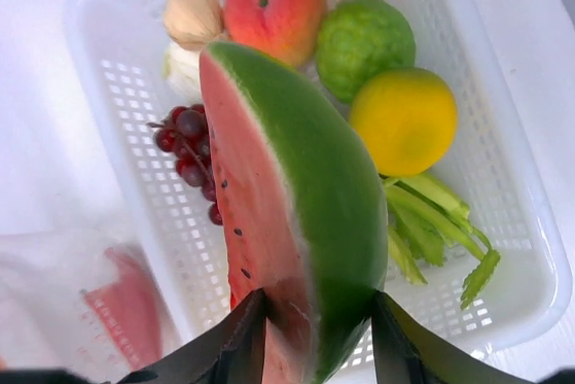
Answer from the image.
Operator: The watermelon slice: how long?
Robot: 104 mm
